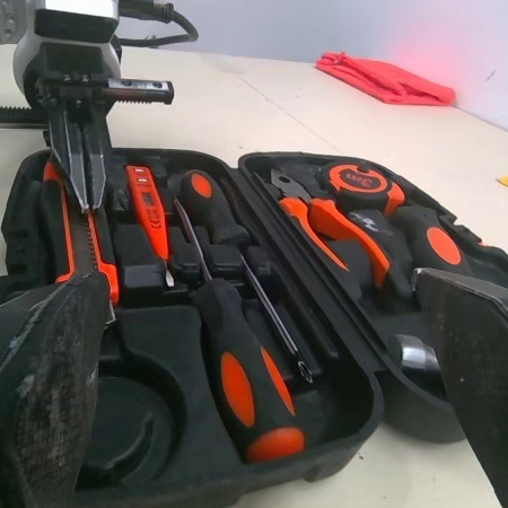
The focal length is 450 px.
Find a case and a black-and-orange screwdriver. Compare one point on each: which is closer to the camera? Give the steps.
Case: at (160, 448), depth ≈ 17.2 cm
Black-and-orange screwdriver: at (80, 242), depth ≈ 23.6 cm
Comparison: 17.2 < 23.6
Closer to the camera: case
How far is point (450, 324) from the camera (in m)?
0.085
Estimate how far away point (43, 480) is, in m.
0.062
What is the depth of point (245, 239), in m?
0.283
